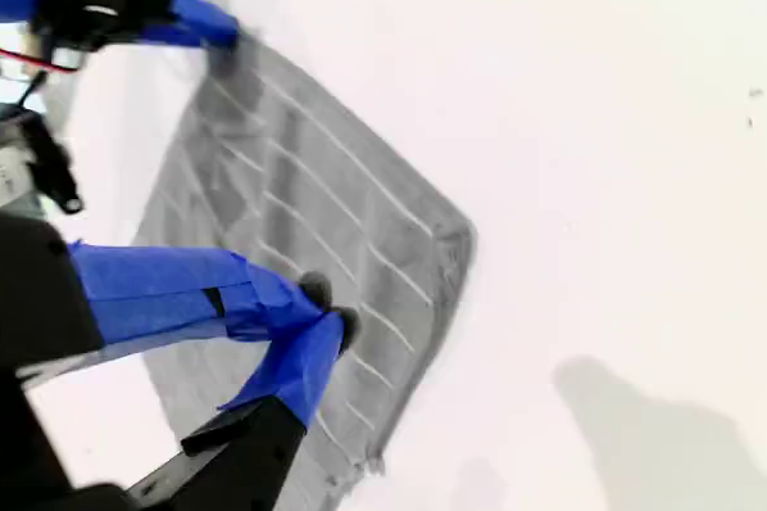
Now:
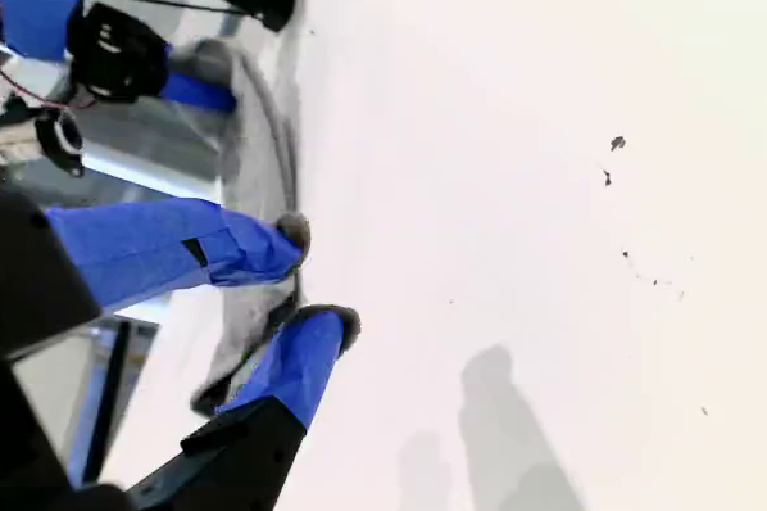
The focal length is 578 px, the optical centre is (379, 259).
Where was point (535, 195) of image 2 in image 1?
[663, 129]
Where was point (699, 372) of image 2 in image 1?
out of view
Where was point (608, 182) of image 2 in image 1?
[753, 123]
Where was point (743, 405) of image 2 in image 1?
out of view
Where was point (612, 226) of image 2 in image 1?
[765, 162]
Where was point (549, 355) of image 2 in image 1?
[713, 268]
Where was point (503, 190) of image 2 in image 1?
[619, 122]
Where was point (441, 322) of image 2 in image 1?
[566, 243]
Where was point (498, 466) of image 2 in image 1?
[673, 357]
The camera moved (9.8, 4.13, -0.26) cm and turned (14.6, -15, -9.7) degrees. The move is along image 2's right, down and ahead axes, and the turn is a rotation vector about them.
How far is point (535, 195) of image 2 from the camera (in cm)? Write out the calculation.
Match in image 1: (663, 129)
Lens distortion: small
Without the rotation = (663, 129) rotated by (-14.6, 15, 9.7) degrees = (886, 341)
Disparity in x = 886 - 535 = 351 px
Pixels from centre = 886 - 379 = 507 px
Depth = (focal length * move right - pixels from centre * move ahead) / disparity = (578 * 9.8 - 507 * (-0.26)) / 351 = (5664.4 - (-131.82)) / 351 = 5796.22 / 351 = 16.5 cm
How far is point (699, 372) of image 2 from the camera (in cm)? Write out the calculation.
Match in image 1: out of view, so can't triangulate
Depth ≈ 10.7 cm
